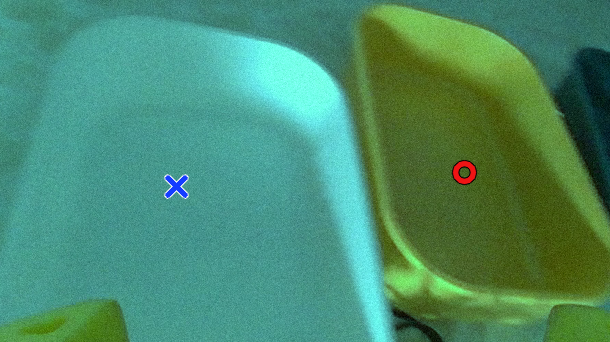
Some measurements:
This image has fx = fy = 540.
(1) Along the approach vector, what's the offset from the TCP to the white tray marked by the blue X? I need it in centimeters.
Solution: 21.0 cm.
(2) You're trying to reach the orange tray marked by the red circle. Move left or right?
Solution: Right.
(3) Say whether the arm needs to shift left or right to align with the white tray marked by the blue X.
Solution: Left.
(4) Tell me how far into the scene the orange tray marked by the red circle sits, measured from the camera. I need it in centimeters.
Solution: 42.5 cm.
